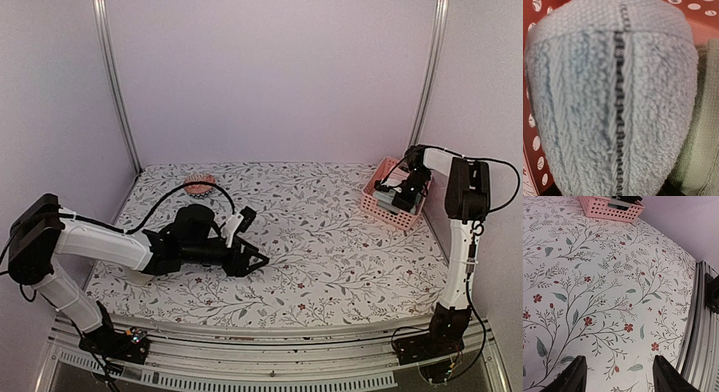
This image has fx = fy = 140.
[request] What's the horizontal offset of the green towel near (713, 114) from the tool tip in this view? Reply in plain English.
[reply] In the left-right direction, the green towel near (713, 114) is displaced from the claw by 5.6 cm to the right.
[request] In the eye-in-hand camera, how far vertically is the green towel near (713, 114) from the gripper's approach line? Reply in plain English.
[reply] The vertical component of the green towel near (713, 114)'s offset from the gripper axis, in the wrist image, is 5.3 cm up.
[request] How far would my fingertips travel in a straight line to get to the blue towel near (611, 102)? Reply in plain English.
[reply] From the end effector fingertips to the blue towel near (611, 102) it is 6.9 cm.
